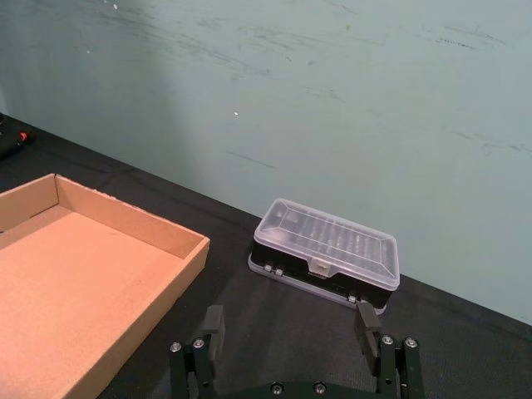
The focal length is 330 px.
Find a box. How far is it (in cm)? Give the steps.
Position in the image: (331, 257)
Edge pixels: (255, 231), (399, 280)
Size in pixels = √((399 - 255)² + (280 - 231)²) = 152 px
Real size ≈ 15.3 cm
Depth = focal length · real size / size in pixels = 330 · 15.3 / 152 = 33.2 cm
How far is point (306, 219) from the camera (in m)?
0.38
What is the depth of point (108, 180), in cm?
44.9
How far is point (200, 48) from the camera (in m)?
0.66
